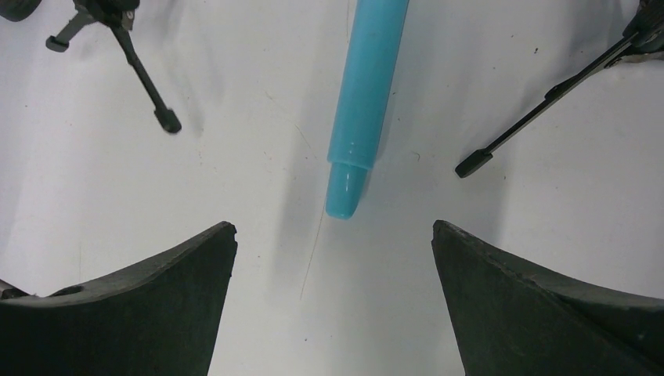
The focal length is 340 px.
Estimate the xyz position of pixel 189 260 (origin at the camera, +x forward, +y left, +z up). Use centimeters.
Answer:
(10.2, 4.4, -2.1)

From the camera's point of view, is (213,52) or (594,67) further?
(213,52)

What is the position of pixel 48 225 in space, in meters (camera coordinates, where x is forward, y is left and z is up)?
(0.369, 0.318, -0.039)

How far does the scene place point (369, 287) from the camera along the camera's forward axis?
23.1cm

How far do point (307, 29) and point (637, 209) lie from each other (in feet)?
0.830

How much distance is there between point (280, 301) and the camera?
25.4 centimetres

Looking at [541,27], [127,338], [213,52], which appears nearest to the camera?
[127,338]

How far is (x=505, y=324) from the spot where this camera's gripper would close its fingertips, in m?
0.079

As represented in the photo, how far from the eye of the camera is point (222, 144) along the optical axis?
293 mm

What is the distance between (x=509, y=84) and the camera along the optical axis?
0.213 metres

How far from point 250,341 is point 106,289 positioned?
0.209 meters

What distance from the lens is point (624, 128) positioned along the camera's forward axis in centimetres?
18.8

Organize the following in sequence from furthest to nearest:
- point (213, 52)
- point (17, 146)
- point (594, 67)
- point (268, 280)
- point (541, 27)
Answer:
point (17, 146)
point (213, 52)
point (268, 280)
point (541, 27)
point (594, 67)

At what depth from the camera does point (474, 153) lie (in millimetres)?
205

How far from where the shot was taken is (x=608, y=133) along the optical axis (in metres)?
0.191

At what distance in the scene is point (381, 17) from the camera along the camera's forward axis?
0.216 metres

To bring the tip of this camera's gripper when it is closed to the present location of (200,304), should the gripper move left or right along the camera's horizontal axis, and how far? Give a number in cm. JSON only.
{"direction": "left", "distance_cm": 4.3}

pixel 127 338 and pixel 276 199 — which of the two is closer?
pixel 127 338

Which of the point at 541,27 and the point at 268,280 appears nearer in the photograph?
the point at 541,27

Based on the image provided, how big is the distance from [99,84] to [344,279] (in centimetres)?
34.5

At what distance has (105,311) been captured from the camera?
0.065 m

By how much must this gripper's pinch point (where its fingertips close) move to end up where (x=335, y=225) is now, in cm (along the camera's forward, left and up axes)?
(9.6, -0.1, -0.9)

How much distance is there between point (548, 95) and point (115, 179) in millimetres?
374

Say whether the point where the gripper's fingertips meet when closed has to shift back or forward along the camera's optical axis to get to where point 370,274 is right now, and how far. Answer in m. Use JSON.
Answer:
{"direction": "forward", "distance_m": 0.082}

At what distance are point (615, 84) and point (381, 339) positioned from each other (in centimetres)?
20.9

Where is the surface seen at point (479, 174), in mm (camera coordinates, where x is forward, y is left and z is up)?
(213, -92, 10)

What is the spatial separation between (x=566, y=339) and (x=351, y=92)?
182mm
